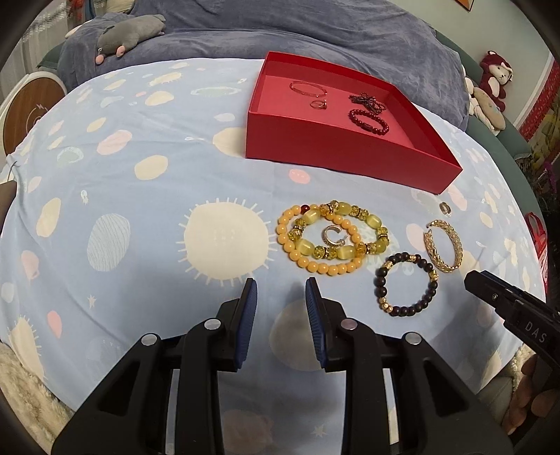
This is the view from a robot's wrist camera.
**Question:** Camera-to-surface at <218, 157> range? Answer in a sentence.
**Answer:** Seen from the camera, the surface at <218, 157> lies at a depth of 185 mm.

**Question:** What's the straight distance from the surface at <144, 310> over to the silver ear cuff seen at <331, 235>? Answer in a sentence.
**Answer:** Measured in 3D, the distance from the surface at <144, 310> to the silver ear cuff seen at <331, 235> is 144 mm.

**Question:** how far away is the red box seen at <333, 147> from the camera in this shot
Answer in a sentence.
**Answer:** The image puts the red box seen at <333, 147> at a depth of 175 mm.

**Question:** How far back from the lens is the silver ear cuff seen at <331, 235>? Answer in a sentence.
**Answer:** The silver ear cuff seen at <331, 235> appears at a camera distance of 163 mm.

